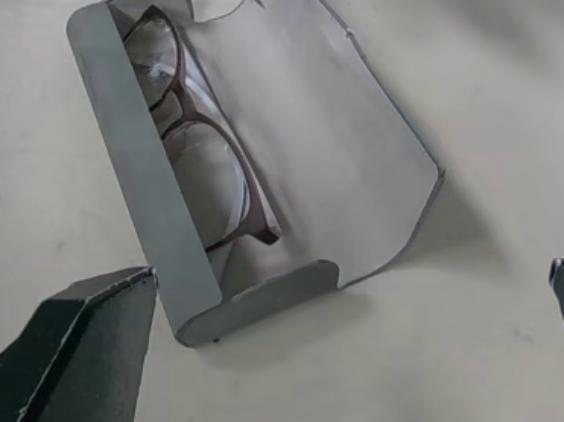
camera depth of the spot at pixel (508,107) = 0.238 meters.
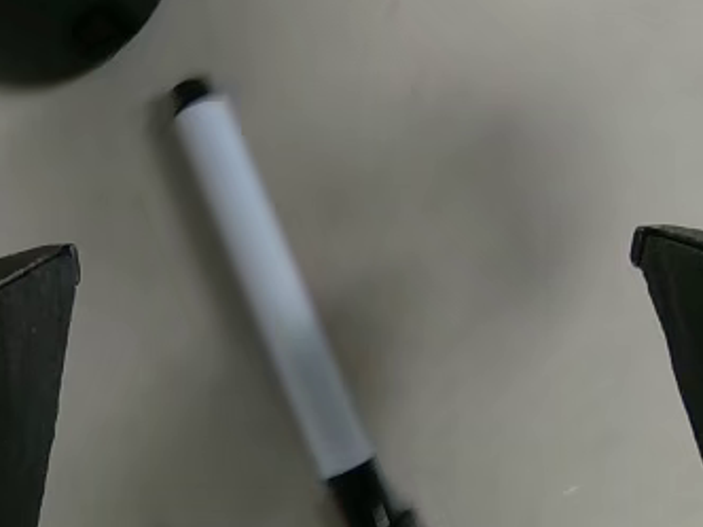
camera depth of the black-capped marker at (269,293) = 0.129 meters.
